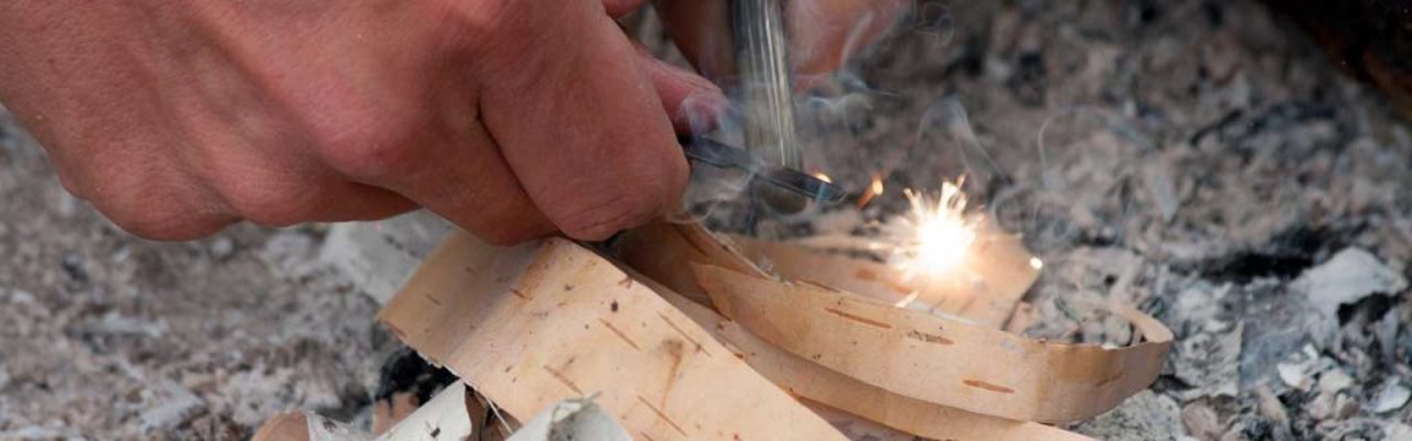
Query: At what distance from the camera does the metal tool at 763,171 appear?
[A] 43 cm
[B] 22 cm
Result: [A] 43 cm
